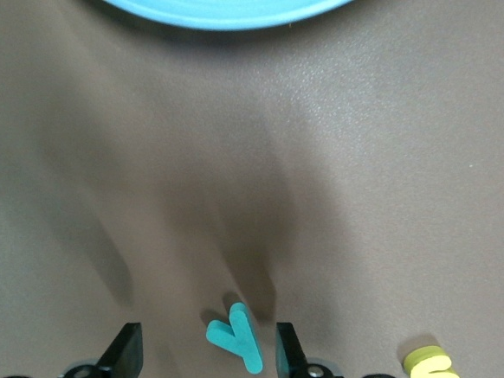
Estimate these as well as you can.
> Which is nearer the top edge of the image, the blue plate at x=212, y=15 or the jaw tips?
The blue plate at x=212, y=15.
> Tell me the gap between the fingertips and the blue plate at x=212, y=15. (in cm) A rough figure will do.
14 cm.
